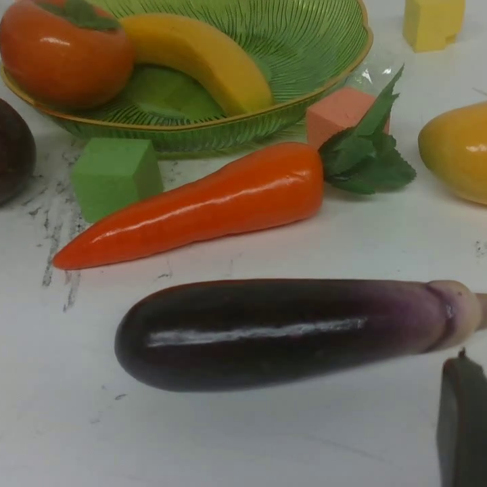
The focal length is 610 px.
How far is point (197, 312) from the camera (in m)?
0.241
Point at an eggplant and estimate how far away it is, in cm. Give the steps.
Position in the image: (218, 335)
Opposite edges: (308, 278), (313, 376)
Span in the image = sqrt((313 - 308)**2 + (376 - 278)**2) = 98 px
Physical span ~ 4.0 cm
Depth = focal length * physical span / span in the image = 610 * 4.0 / 98 = 24.9 cm
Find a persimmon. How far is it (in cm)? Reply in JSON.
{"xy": [67, 51], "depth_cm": 37.3}
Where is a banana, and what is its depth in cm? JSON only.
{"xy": [178, 42], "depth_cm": 41.8}
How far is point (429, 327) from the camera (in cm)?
24.9
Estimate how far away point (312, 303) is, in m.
0.244
